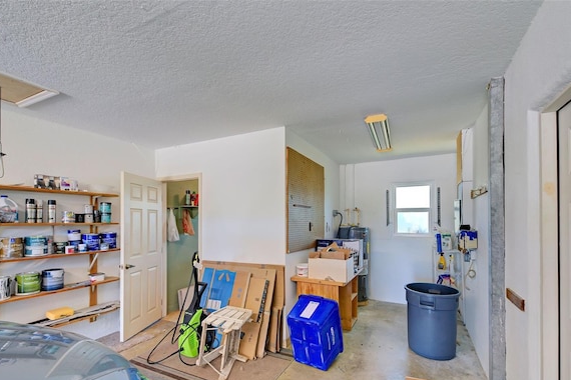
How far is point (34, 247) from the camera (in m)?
2.54
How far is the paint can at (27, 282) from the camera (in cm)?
249.2
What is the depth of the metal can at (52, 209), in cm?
268.4
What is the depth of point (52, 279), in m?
2.66
